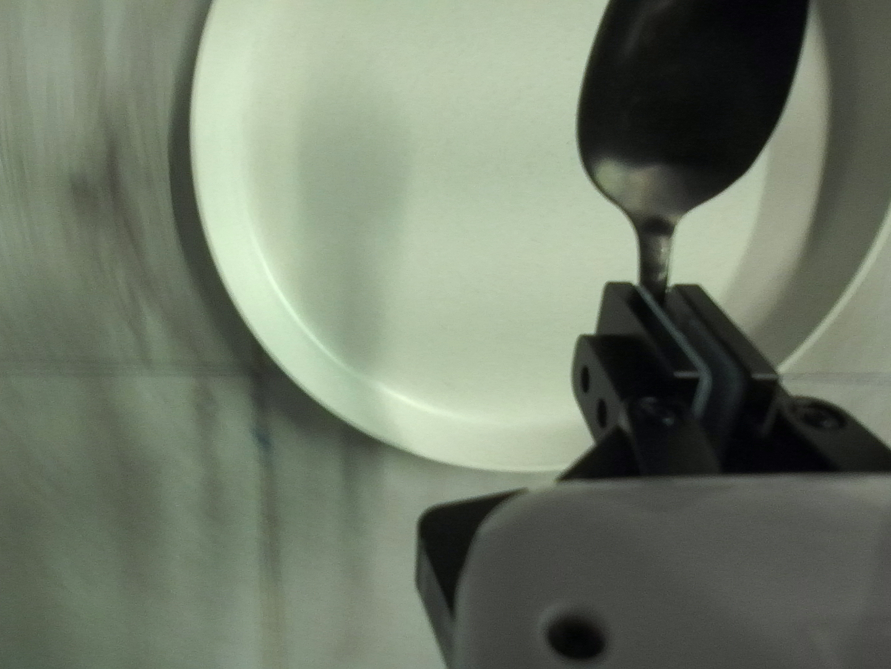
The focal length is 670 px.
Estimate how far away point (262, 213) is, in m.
0.25
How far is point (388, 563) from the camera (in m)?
0.33
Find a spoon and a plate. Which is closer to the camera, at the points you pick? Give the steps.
Spoon: pixel (693, 61), depth ≈ 13.2 cm
Plate: pixel (420, 242), depth ≈ 25.5 cm
Compare the depths: 13.2 < 25.5
Closer: spoon
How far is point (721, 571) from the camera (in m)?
0.07
